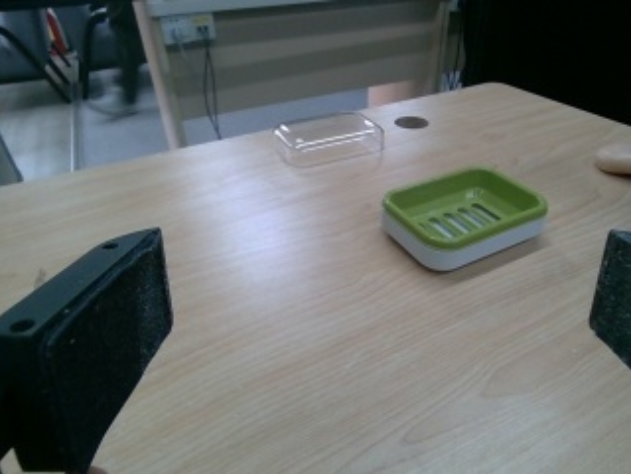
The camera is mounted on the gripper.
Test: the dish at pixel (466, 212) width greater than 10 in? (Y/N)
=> N
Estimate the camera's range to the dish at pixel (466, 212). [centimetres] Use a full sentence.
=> From where the picture was taken, the dish at pixel (466, 212) is about 40 cm away.
